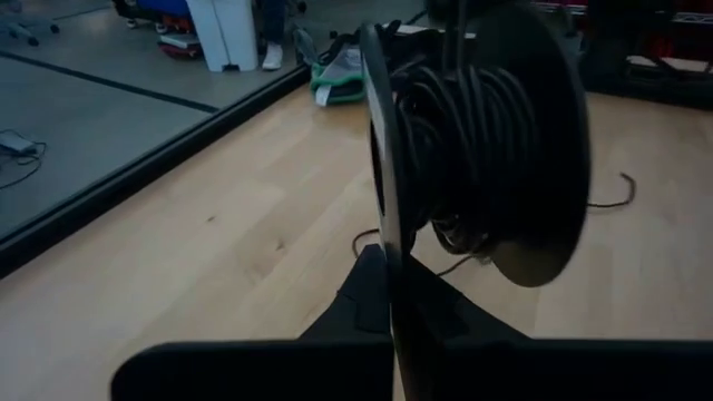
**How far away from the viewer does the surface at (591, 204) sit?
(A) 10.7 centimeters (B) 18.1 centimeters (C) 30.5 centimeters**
C

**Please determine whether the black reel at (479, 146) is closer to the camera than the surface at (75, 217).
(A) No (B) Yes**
B

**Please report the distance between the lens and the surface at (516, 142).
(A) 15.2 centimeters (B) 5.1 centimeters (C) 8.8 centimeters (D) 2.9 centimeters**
C

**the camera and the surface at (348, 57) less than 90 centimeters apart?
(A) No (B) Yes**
B

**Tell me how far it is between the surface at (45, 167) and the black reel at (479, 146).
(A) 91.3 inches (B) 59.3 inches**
A

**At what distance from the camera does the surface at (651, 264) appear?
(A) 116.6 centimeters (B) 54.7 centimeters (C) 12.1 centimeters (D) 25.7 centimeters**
D

